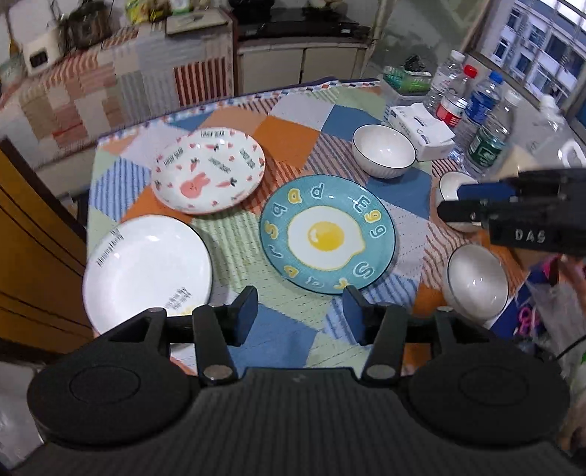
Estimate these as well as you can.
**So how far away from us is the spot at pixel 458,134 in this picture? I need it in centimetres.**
Roughly 48.5 cm.

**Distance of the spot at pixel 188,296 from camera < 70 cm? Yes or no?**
Yes.

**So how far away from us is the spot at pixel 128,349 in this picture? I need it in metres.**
Roughly 0.063 m.

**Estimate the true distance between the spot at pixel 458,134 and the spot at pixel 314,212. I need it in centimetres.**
Roughly 36.9 cm.

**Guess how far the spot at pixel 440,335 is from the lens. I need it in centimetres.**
Roughly 7.5 cm.

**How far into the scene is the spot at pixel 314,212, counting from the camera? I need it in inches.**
Roughly 17.0 in.

